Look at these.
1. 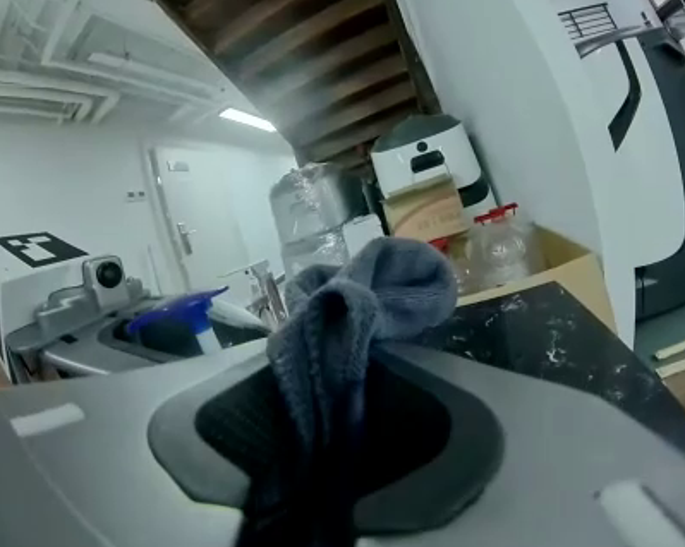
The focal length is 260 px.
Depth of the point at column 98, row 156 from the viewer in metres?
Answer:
1.58
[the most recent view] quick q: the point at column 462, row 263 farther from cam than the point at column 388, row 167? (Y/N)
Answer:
N
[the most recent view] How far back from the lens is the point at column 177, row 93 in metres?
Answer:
1.78
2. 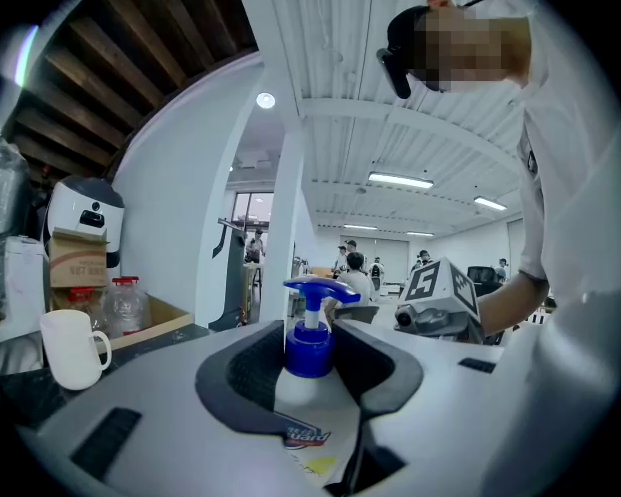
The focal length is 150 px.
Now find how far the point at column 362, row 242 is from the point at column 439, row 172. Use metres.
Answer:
2.62
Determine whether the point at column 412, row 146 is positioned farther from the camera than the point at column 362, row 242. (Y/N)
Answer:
N
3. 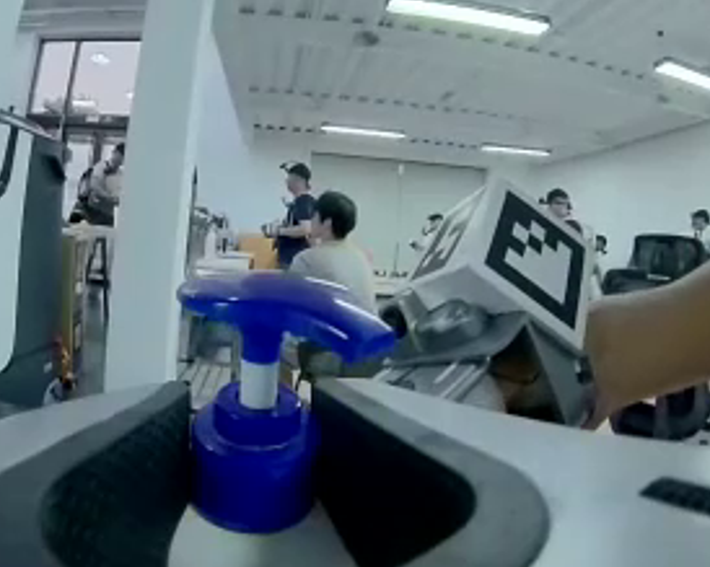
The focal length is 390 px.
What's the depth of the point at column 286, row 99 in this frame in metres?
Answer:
3.93
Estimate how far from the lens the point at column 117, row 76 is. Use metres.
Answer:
3.58
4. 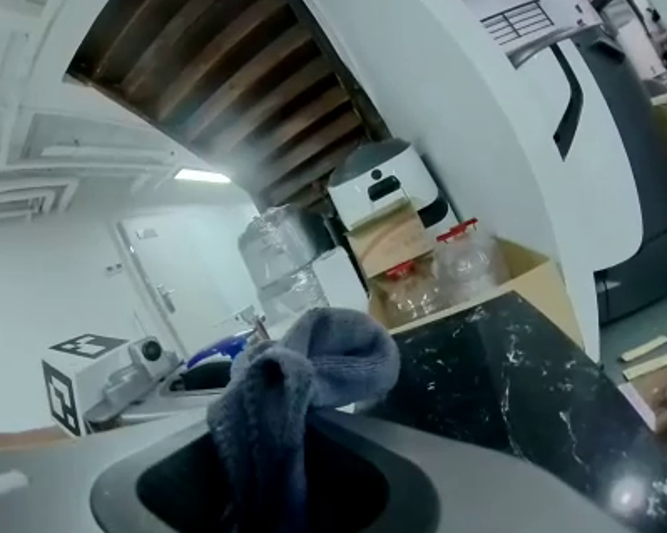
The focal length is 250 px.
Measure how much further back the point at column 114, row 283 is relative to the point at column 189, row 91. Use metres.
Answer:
0.51
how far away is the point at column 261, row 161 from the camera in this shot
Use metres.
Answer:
2.03
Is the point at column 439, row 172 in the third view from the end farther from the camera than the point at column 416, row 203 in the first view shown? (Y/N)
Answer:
Y
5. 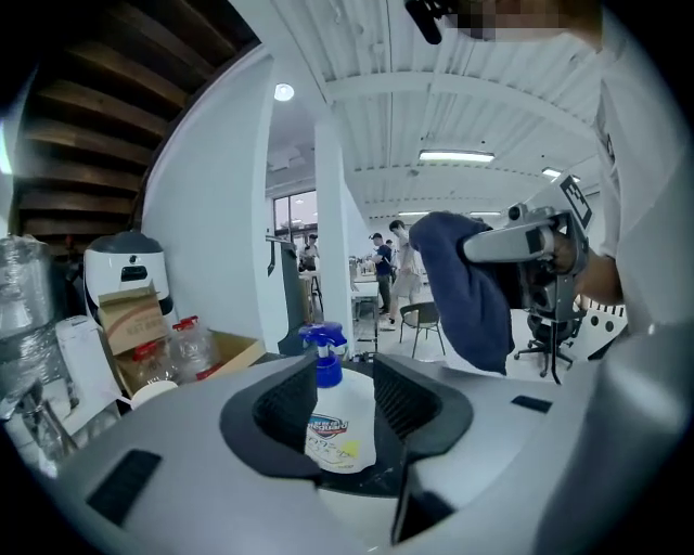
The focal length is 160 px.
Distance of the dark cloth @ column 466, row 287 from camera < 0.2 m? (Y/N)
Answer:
Y
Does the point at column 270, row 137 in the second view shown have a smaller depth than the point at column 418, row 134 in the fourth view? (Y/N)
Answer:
N
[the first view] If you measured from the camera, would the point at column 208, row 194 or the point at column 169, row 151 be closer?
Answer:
point at column 169, row 151
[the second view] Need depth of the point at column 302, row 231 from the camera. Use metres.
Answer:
4.25
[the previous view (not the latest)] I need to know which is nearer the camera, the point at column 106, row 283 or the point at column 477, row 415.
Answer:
point at column 477, row 415
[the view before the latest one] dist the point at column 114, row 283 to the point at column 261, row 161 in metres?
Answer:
1.83
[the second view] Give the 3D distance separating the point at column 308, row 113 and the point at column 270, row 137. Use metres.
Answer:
1.48
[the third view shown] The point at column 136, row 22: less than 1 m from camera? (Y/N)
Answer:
N
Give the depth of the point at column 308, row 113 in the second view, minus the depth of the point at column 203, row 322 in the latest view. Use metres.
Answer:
0.58
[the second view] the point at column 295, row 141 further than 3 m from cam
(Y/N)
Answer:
N
